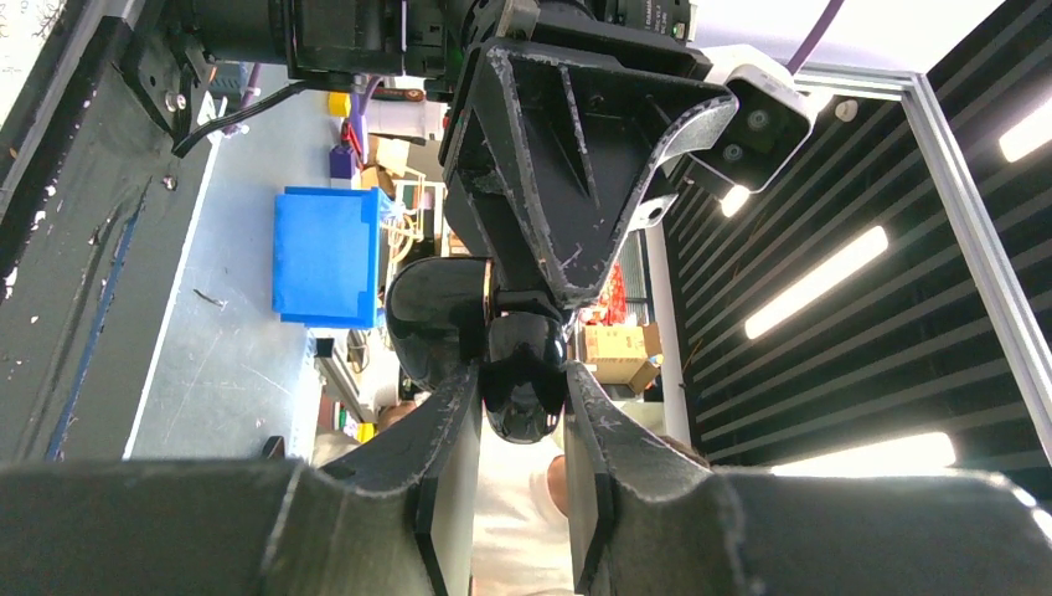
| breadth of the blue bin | 0.11 meters. |
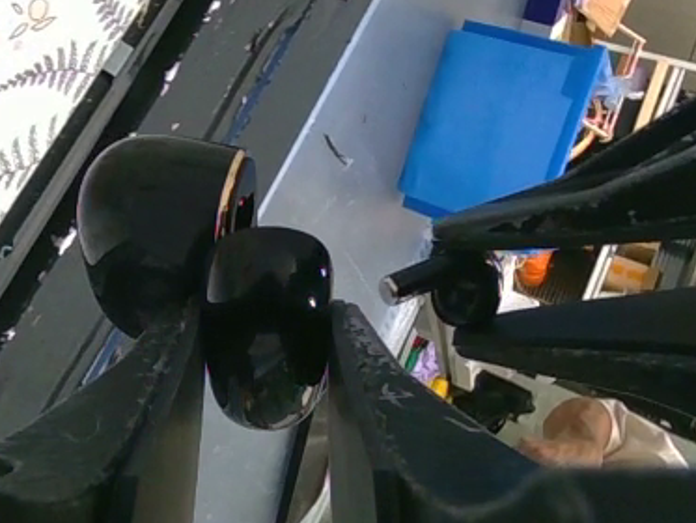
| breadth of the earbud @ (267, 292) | 0.02 meters. |
